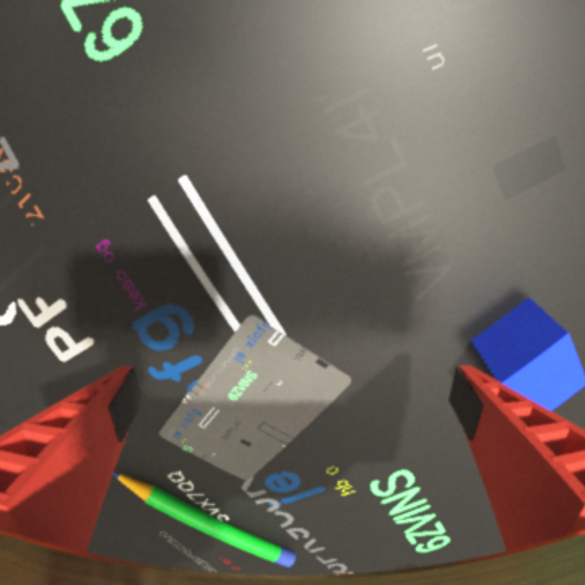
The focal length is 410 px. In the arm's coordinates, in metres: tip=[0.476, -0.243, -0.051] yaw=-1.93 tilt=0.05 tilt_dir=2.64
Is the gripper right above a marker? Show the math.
Marker: pixel (207, 522)
Where the gripper would land: (296, 331)
Gap right in the picture ≈ -0.053 m
Gap up in the picture ≈ -0.124 m
Picture right, in the arm's axes = (cos(yaw), sin(yaw)) = (cos(-1.93), sin(-1.93)) = (-0.352, -0.936)
Picture up, in the arm's axes = (-sin(yaw), cos(yaw)) = (0.936, -0.352)
Move = gap right · picture right + gap up · picture up = -0.053 · (-0.352, -0.936) + (-0.124) · (0.936, -0.352) = (-0.097, 0.093) m
Goal = tip + move = (0.476, -0.243) + (-0.097, 0.093) = (0.379, -0.150) m
Distance to move = √((-0.097)² + 0.093²) = 0.134 m
Lined up (within 0.02 m)? 0.134 ≥ 0.02, so no
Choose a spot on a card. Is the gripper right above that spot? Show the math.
Card: pixel (254, 400)
Where the gripper would land: (296, 331)
Gap right in the picture ≈ -0.020 m
Gap up in the picture ≈ -0.036 m
Picture right, in the arm's axes = (cos(yaw), sin(yaw)) = (cos(-1.93), sin(-1.93)) = (-0.352, -0.936)
Picture up, in the arm's axes = (-sin(yaw), cos(yaw)) = (0.936, -0.352)
Move = gap right · picture right + gap up · picture up = -0.020 · (-0.352, -0.936) + (-0.036) · (0.936, -0.352) = (-0.027, 0.031) m
Goal = tip + move = (0.476, -0.243) + (-0.027, 0.031) = (0.449, -0.212) m
Distance to move = √((-0.027)² + 0.031²) = 0.041 m
Lined up (within 0.02 m)? 0.041 ≥ 0.02, so no
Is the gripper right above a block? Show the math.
Block: pixel (532, 355)
Where the gripper would land: (296, 331)
Gap right in the picture ≈ 0.088 m
Gap up in the picture ≈ 0.004 m
Picture right, in the arm's axes = (cos(yaw), sin(yaw)) = (cos(-1.93), sin(-1.93)) = (-0.352, -0.936)
Picture up, in the arm's axes = (-sin(yaw), cos(yaw)) = (0.936, -0.352)
Move = gap right · picture right + gap up · picture up = 0.088 · (-0.352, -0.936) + 0.004 · (0.936, -0.352) = (-0.027, -0.084) m
Goal = tip + move = (0.476, -0.243) + (-0.027, -0.084) = (0.449, -0.327) m
Distance to move = √((-0.027)² + (-0.084)²) = 0.088 m
Lined up (within 0.02 m)? 0.088 ≥ 0.02, so no
